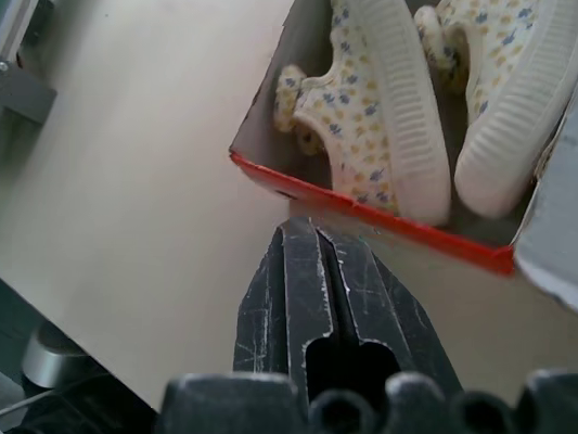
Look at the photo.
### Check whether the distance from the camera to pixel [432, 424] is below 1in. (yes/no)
no

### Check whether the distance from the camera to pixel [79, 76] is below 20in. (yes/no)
yes

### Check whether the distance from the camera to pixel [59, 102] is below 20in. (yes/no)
yes

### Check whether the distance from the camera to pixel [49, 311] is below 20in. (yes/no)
yes

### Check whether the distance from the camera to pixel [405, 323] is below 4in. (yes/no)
yes

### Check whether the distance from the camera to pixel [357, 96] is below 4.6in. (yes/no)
no

